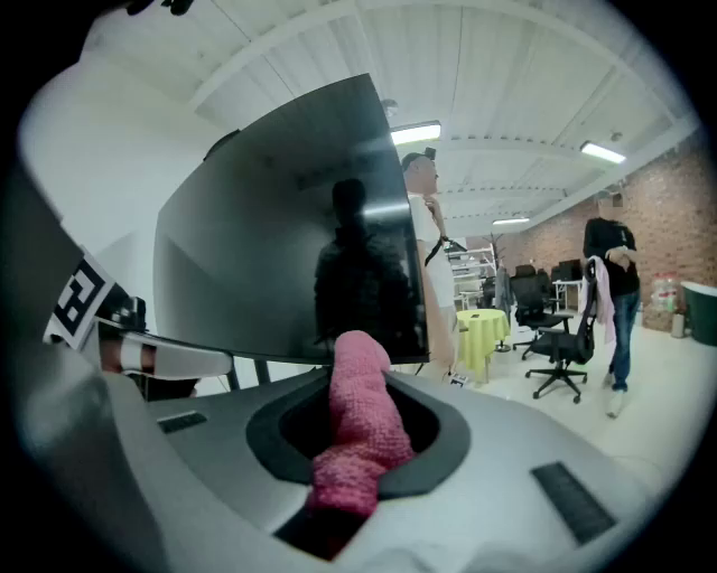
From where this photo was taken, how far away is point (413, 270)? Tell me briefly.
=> Measured from the camera, point (413, 270) is 26.2 cm away.
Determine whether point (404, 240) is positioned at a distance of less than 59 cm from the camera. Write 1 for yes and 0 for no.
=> 1
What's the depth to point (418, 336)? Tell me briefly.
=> Relative to the camera, point (418, 336) sits at a depth of 26.1 cm.
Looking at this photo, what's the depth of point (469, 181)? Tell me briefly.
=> Point (469, 181) has a depth from the camera of 249.8 cm.
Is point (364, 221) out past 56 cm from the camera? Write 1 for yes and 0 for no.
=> 0
